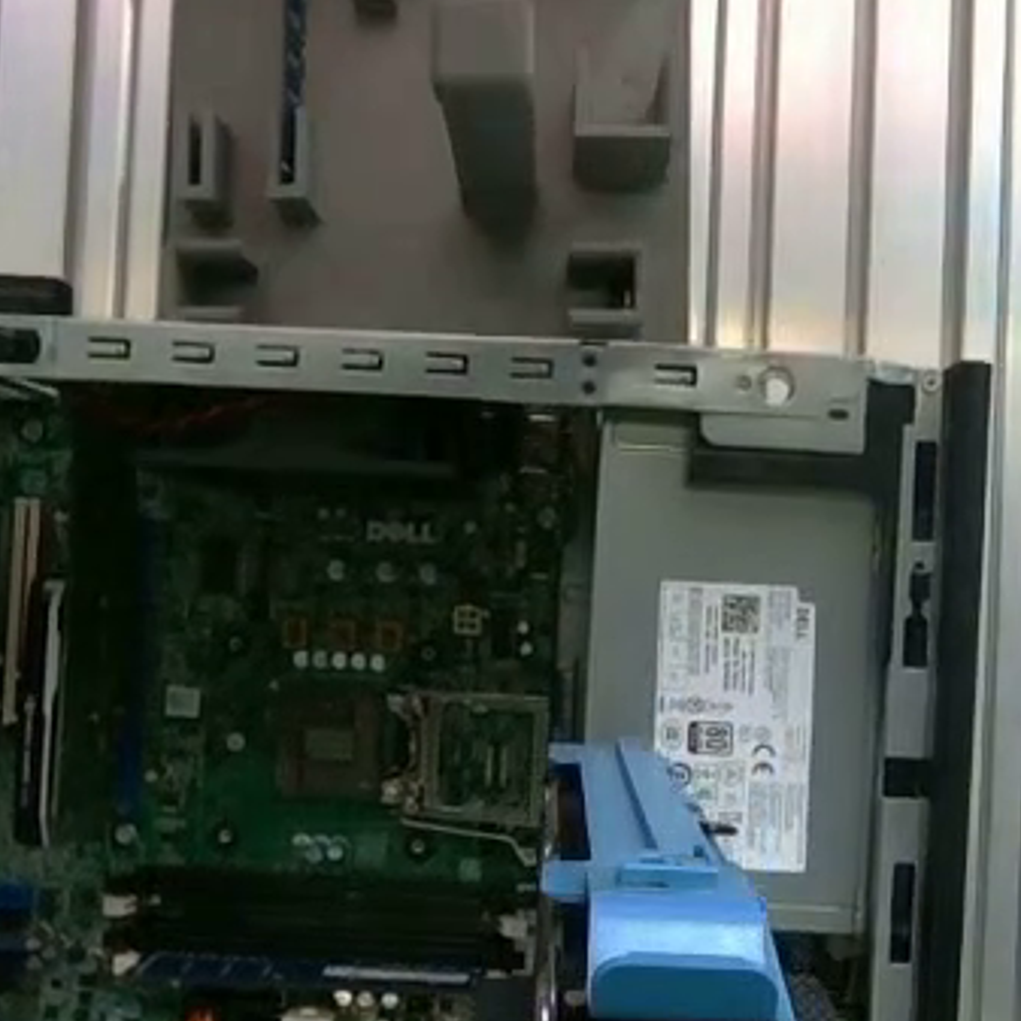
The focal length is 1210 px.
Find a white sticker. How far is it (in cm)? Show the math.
Pixel: (737, 640)
Endpoints: (655, 722), (809, 730)
Size in the image = √((809 - 655)² + (730 - 722)²) = 154 px
Real size ≈ 4.2 cm
Depth = focal length × real size / size in the image = 1210 × 4.2 / 154 = 33.0 cm
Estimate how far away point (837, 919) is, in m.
0.326
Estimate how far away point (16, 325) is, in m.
0.312
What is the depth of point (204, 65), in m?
0.480
